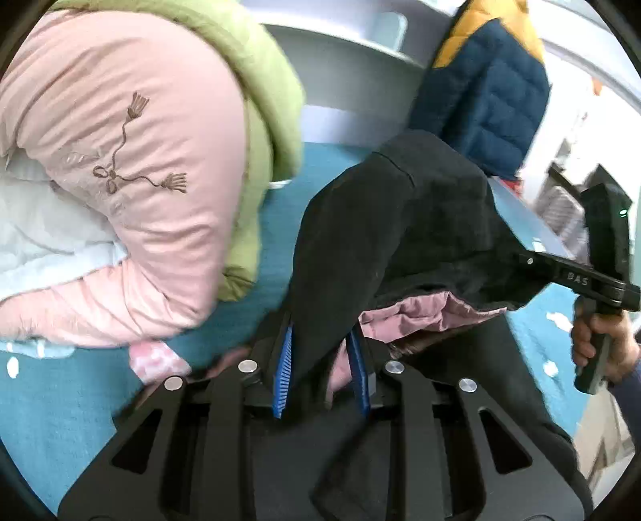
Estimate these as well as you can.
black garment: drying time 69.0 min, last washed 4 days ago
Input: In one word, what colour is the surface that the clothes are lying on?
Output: Blue
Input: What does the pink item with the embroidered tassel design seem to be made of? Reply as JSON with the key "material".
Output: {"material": "fabric"}
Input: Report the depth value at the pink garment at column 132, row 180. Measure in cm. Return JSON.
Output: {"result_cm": 16.8}
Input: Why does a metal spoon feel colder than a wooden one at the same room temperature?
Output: Metal conducts heat away from your hand faster than wood does.
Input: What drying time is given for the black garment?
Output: 69.0 min
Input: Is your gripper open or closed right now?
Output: The gripper is open.
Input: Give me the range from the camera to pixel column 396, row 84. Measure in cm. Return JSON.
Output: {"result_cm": 69.3}
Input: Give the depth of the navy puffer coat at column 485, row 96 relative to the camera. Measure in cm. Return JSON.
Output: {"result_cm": 46.1}
